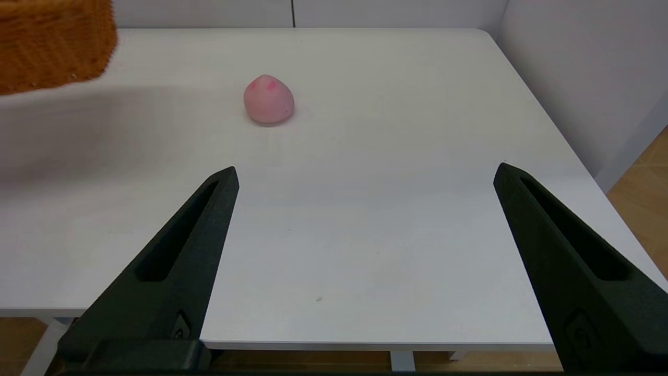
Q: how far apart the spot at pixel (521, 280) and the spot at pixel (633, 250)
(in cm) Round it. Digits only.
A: 11
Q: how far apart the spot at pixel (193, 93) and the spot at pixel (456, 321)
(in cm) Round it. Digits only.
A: 45
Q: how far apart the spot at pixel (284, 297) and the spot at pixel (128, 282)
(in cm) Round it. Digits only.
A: 21
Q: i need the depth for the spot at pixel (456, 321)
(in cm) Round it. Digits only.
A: 25
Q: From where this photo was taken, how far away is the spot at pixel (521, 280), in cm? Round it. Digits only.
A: 28
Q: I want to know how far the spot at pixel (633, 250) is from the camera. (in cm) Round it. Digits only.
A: 30
